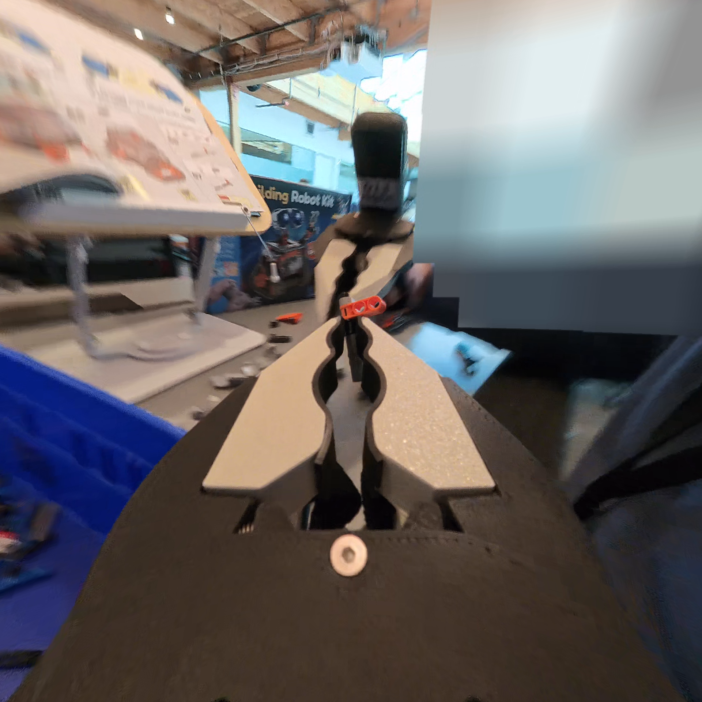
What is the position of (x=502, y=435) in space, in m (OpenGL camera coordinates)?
(0.039, -0.021, -0.075)

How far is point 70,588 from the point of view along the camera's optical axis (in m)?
0.159

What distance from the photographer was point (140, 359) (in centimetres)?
35.8

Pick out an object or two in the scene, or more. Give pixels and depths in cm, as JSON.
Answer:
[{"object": "instruction sheet", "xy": [114, 133], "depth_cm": 29.4}]

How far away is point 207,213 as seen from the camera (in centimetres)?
32.9

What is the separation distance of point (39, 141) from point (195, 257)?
271 mm

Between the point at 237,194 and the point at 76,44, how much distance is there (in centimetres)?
20.2

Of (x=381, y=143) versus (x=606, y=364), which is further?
(x=606, y=364)

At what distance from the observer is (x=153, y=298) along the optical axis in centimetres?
55.4

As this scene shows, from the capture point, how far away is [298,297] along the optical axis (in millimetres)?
638

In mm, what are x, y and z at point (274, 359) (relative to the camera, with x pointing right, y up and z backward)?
(-103, -12, -398)

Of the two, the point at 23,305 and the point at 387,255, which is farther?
the point at 23,305

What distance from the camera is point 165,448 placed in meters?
0.132

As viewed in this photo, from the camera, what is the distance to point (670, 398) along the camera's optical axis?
0.729ft

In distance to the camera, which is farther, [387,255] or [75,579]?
[387,255]

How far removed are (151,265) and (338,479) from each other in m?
1.597

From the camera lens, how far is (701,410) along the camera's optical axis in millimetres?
200
